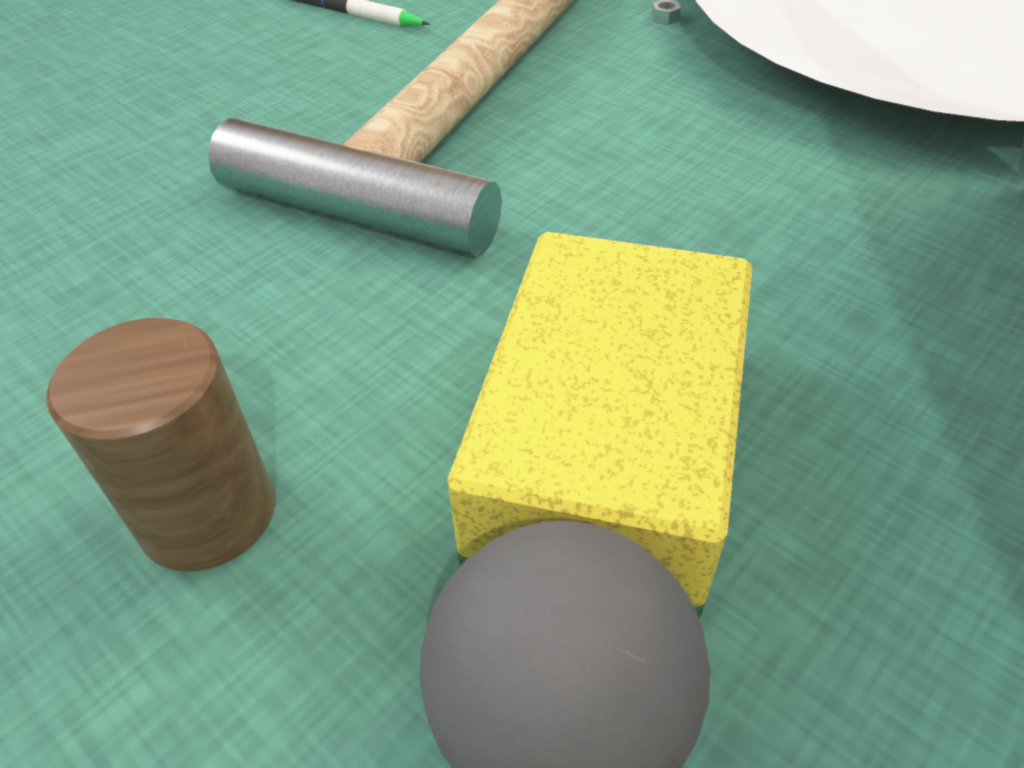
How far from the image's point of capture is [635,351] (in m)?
0.208

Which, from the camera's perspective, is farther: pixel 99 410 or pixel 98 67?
pixel 98 67

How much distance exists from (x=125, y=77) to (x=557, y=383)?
12.23 inches

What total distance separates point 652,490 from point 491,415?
42 mm

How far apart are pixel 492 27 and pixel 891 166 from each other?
178 mm

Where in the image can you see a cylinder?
(165, 441)

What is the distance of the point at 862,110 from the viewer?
356 millimetres

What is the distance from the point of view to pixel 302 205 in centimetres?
30.6

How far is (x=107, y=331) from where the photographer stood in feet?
0.624

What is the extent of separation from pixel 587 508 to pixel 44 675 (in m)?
0.135

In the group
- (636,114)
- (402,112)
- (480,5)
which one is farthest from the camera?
(480,5)

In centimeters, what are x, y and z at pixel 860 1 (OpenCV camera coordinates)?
(17.8, -19.5, 42.0)

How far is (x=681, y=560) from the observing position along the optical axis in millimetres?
180

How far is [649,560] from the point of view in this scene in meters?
0.157

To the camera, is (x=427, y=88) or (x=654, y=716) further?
(x=427, y=88)

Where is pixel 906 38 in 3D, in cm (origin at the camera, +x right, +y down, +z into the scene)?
(18.8, -16.4, 39.1)

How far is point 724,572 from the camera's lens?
208 mm

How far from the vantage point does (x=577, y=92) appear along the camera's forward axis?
1.222ft

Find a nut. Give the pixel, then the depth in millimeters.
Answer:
(666, 12), 411 millimeters
